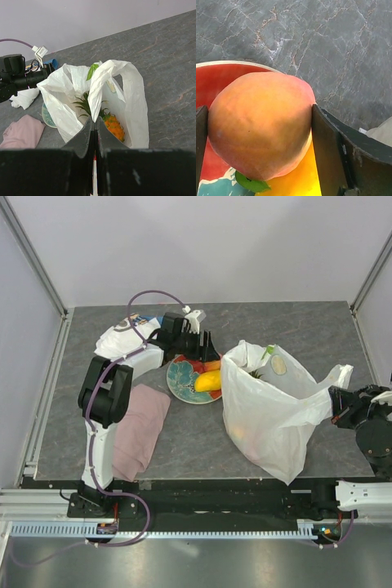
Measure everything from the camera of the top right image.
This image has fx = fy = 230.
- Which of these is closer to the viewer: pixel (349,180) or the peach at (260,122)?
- Pixel (349,180)
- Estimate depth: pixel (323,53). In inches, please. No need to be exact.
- Approximately 11 in
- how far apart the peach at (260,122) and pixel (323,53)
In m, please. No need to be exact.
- Approximately 0.17 m
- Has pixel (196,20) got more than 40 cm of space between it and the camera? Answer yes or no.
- No
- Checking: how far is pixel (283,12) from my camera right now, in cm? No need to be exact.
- Approximately 23 cm
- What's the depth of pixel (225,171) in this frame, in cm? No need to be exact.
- Approximately 18 cm
